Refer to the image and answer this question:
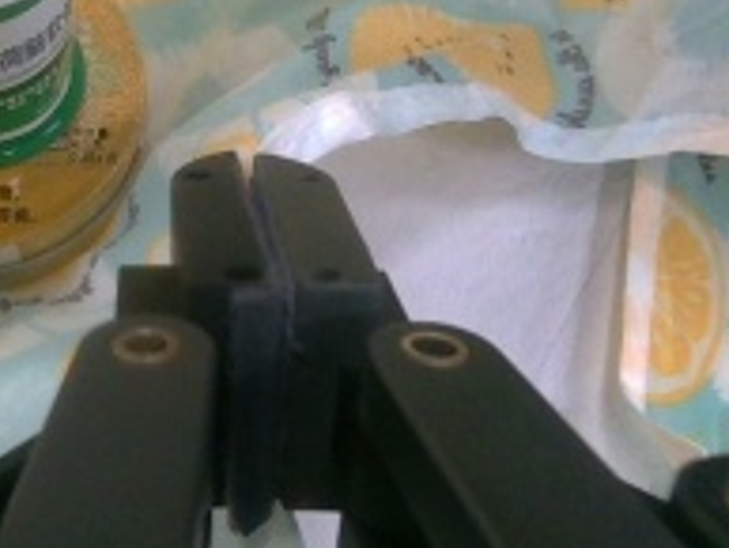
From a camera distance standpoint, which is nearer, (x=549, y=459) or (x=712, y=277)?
(x=549, y=459)

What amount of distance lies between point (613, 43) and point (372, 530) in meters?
0.16

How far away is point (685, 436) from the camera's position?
7.48 inches

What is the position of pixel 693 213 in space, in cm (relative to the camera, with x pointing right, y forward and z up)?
(7.4, 21.2, 1.4)

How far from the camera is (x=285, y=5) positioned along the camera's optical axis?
0.20 meters

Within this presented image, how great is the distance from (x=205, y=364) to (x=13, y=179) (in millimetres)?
103

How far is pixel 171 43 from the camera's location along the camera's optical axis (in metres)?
0.20

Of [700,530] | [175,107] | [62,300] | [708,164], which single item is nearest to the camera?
[700,530]

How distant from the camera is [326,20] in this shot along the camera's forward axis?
204mm

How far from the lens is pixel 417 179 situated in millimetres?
198

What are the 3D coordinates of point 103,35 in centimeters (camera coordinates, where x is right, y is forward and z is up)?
(-5.6, 17.2, 5.2)

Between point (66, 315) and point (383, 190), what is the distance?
7.8 centimetres

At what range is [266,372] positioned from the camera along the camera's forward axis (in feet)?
0.27

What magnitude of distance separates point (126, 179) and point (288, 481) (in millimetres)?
103

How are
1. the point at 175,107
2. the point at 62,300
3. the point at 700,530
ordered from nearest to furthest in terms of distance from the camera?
the point at 700,530, the point at 62,300, the point at 175,107

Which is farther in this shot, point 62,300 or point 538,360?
point 538,360

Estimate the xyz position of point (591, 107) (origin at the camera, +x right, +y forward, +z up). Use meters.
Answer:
(0.052, 0.211, 0.039)

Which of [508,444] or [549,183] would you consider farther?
[549,183]

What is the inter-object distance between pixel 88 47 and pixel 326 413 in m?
0.12

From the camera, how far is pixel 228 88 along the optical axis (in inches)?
7.69

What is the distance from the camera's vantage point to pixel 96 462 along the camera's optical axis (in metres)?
0.06

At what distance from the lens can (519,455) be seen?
6.4 centimetres

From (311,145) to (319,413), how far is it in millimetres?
107
